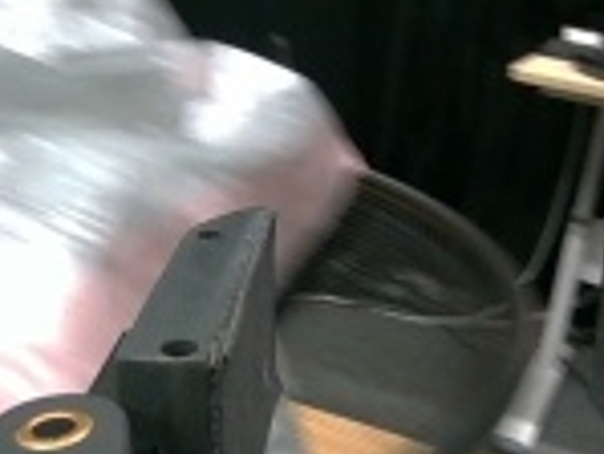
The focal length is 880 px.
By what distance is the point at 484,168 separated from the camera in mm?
2139

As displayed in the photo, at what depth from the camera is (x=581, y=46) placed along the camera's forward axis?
1.643 meters

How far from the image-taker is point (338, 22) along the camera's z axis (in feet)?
6.327

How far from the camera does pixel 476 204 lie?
217.3 centimetres

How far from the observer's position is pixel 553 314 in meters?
1.881

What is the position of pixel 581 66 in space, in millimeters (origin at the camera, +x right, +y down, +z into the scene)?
(483, -276, 1482)

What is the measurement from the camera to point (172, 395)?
7.2cm

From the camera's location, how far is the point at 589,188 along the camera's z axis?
5.819 ft

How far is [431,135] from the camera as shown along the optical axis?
2222 millimetres

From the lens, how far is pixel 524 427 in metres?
1.691
